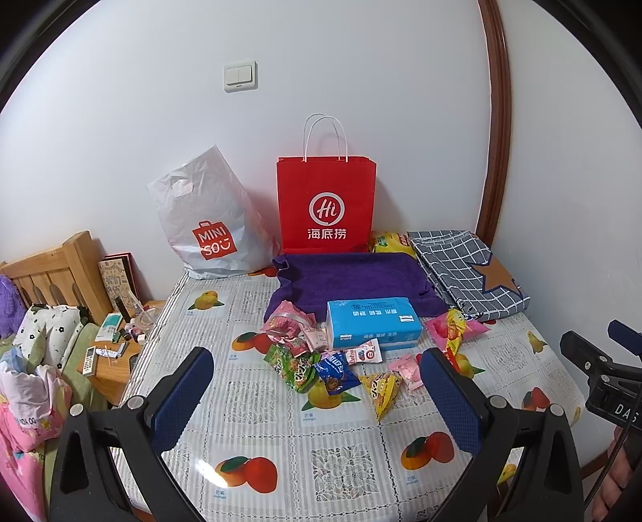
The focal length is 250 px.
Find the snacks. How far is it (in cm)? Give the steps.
Location: (324, 364)
Edge pixels: (321, 380), (348, 365)
Size in the image = sqrt((348 - 321)**2 + (380 - 365)**2) = 31 px
Actual size ~ 4.6 cm
Distance = focal length * actual size / size in the image = 250 * 4.6 / 31 = 37.1 cm
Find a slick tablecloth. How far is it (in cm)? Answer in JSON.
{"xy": [341, 453], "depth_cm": 26.2}
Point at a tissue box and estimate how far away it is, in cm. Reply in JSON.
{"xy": [370, 323], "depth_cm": 39.1}
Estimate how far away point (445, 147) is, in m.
0.601
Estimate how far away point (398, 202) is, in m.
0.694
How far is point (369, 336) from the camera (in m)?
0.381
